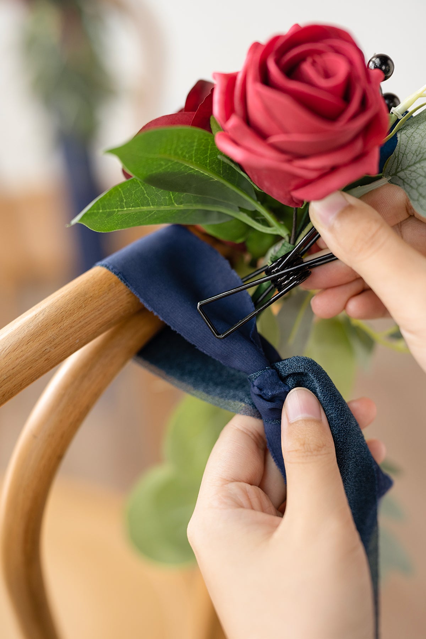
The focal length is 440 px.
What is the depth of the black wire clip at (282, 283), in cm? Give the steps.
Endpoints: (212, 333), (332, 253)
Physical size ≈ 8.8 cm
Size in the image = √((332 − 212)² + (333 − 253)²) = 144 px
Distance = focal length × physical size ÷ size in the image = 440 × 8.8 ÷ 144 = 26.9 cm
